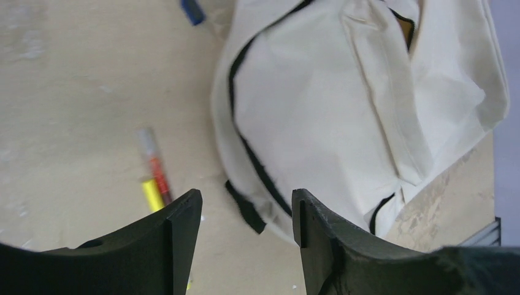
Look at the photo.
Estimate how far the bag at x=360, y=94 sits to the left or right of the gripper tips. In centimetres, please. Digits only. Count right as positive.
+11.1
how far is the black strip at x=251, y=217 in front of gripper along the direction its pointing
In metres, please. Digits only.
0.053
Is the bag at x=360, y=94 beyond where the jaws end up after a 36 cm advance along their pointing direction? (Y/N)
N.
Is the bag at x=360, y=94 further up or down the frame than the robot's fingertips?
Up.
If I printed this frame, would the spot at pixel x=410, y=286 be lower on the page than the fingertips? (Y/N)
Y.
